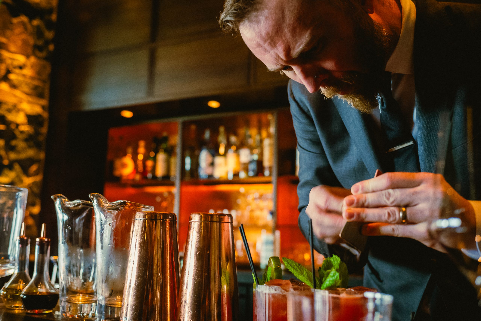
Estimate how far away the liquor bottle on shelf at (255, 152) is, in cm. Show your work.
Edge pixels: (258, 133), (254, 176)
Physical size: about 32.0 cm
Size in the image = sqrt((258 - 254)^2 + (176 - 133)^2) = 43 px
Focal length: about 380 px
Distance = focal length * physical size / size in the image = 380 * 32.0 / 43 = 282.8 cm
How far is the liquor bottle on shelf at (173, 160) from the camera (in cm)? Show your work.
Edge pixels: (173, 135), (172, 180)
Physical size: about 38.4 cm
Size in the image = sqrt((173 - 172)^2 + (180 - 135)^2) = 45 px
Distance = focal length * physical size / size in the image = 380 * 38.4 / 45 = 324.3 cm
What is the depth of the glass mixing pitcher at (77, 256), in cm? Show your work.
Edge pixels: (72, 200), (82, 318)
Physical size: about 27.8 cm
Size in the image = sqrt((82 - 72)^2 + (318 - 200)^2) = 118 px
Distance = focal length * physical size / size in the image = 380 * 27.8 / 118 = 89.5 cm
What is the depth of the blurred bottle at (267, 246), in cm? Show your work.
Edge pixels: (264, 229), (264, 269)
Physical size: about 27.6 cm
Size in the image = 269 - 229 = 40 px
Distance = focal length * physical size / size in the image = 380 * 27.6 / 40 = 262.2 cm
